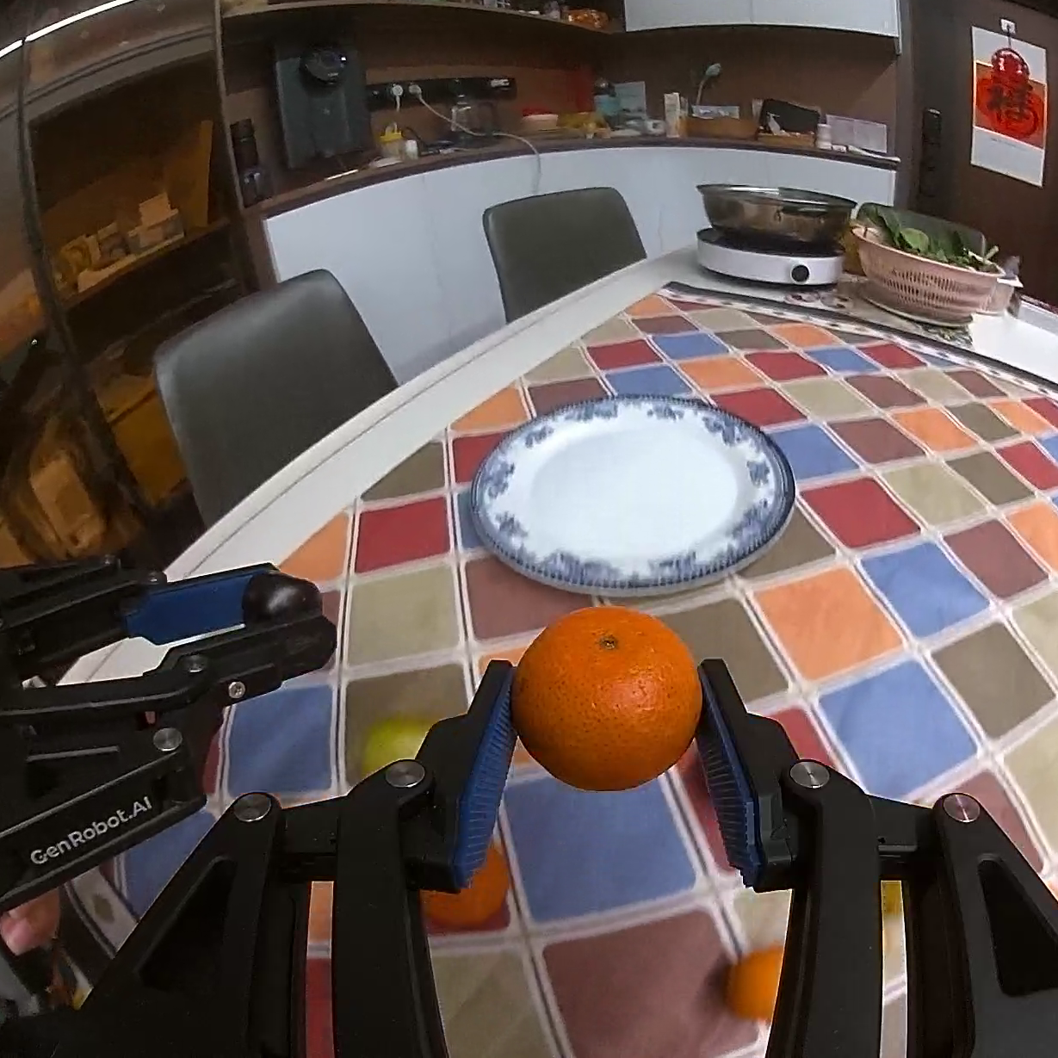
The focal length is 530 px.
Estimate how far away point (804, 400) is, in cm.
44.6
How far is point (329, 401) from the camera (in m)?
0.76
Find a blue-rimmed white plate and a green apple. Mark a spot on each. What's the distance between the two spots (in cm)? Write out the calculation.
Blue-rimmed white plate: pixel (638, 492), depth ≈ 35.4 cm
Green apple: pixel (393, 737), depth ≈ 18.1 cm
Difference in the image plane ≈ 14.7 cm
Depth difference = 35.4 - 18.1 = 17.3 cm
Distance = sqrt(difference in the image plane^2 + depth difference^2) = sqrt(14.7^2 + 17.3^2) = 22.7 cm
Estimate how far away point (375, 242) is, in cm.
87.9
